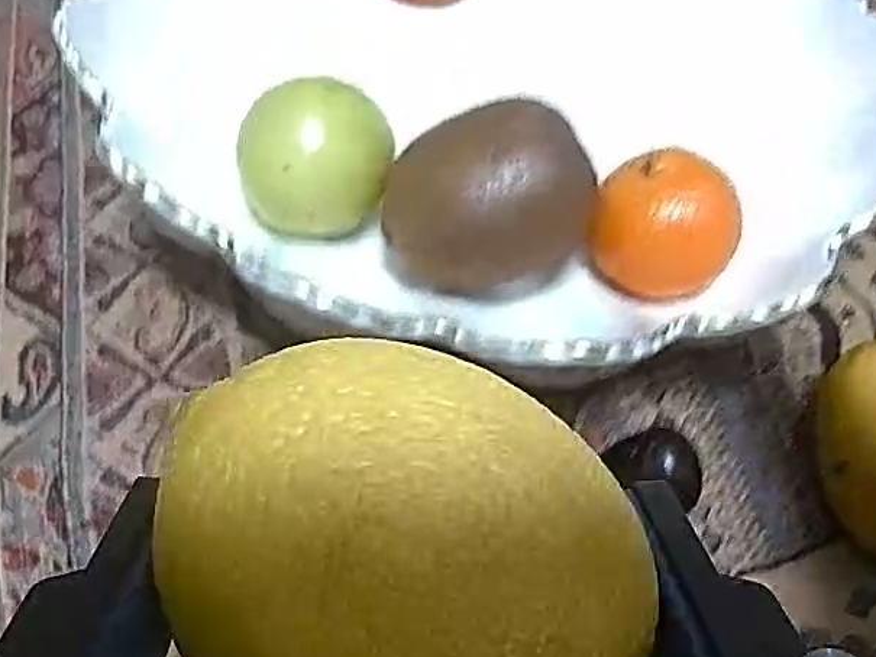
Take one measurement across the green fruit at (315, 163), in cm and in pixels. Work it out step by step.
Physical size ~ 4.9 cm
Opposite edges: (315, 77), (315, 242)
Size in the image = 242 - 77 = 165 px
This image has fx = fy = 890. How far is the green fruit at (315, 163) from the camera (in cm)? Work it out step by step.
Depth = focal length * physical size / size in the image = 890 * 4.9 / 165 = 26.4 cm
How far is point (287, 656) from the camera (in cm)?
7.9
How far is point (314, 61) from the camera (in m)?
0.330
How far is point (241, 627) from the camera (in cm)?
8.2
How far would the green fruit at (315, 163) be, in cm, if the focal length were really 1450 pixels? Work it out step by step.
Depth = focal length * physical size / size in the image = 1450 * 4.9 / 165 = 43.1 cm
